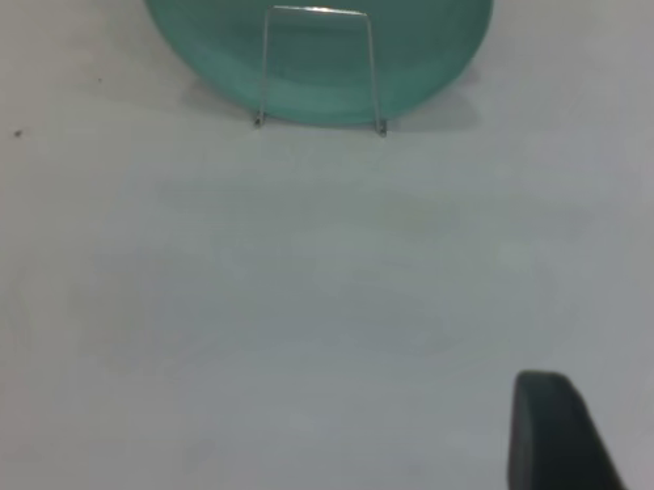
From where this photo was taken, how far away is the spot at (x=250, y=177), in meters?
0.517 m or so.
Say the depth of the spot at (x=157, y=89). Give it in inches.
Maybe 21.8 in.
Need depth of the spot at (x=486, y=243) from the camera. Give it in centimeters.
The spot at (x=486, y=243) sits about 49.3 cm away.
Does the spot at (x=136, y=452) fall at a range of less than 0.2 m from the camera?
No.
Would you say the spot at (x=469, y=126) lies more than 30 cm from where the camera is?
Yes.
